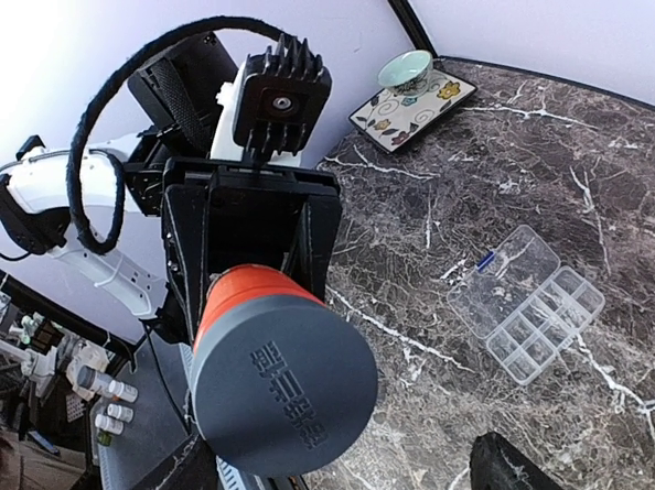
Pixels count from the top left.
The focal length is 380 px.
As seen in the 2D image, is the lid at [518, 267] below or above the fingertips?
above
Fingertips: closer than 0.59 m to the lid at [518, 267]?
yes
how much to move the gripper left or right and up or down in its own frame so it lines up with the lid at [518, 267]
right 0.206 m; down 0.092 m
